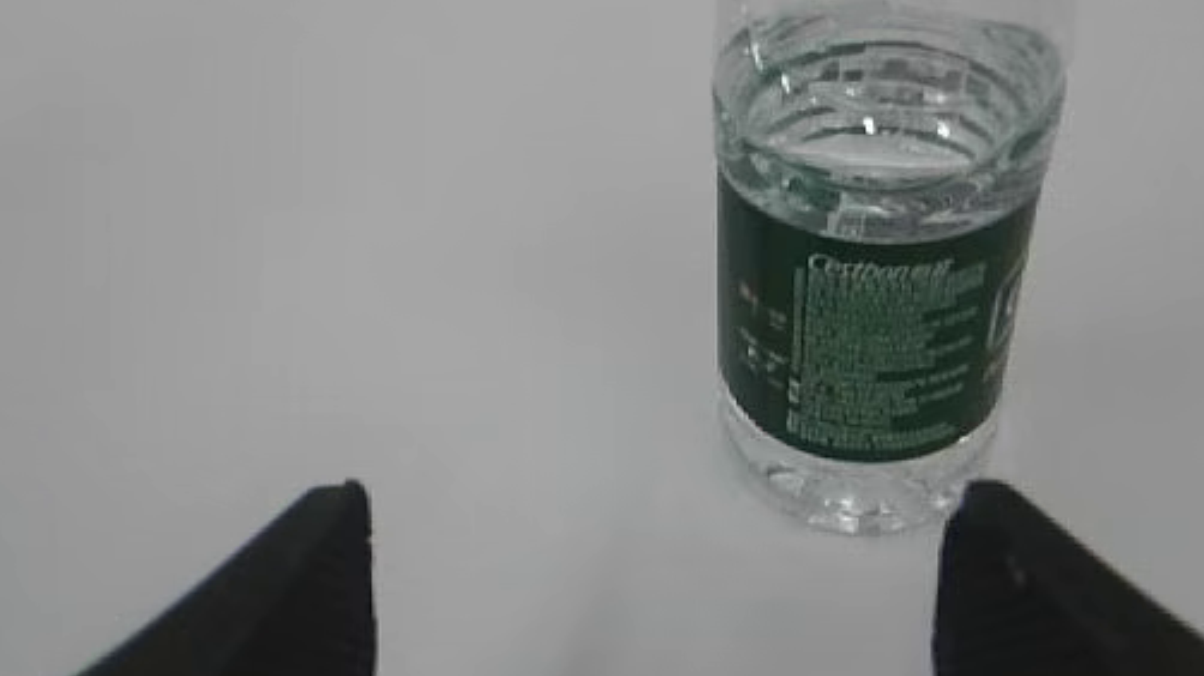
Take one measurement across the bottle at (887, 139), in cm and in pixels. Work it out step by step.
True size ≈ 5.5 cm
Endpoints: (717, 128), (1049, 150)
Apparent size = √((1049 − 717)² + (150 − 128)²) = 333 px
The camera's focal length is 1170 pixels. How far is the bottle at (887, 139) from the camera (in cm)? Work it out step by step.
Depth = focal length × true size / apparent size = 1170 × 5.5 / 333 = 19.3 cm
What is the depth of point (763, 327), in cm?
21.4
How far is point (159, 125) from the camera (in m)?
0.374
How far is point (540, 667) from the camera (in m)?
0.223
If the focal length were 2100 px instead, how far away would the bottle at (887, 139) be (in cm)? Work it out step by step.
Depth = focal length × true size / apparent size = 2100 × 5.5 / 333 = 34.7 cm
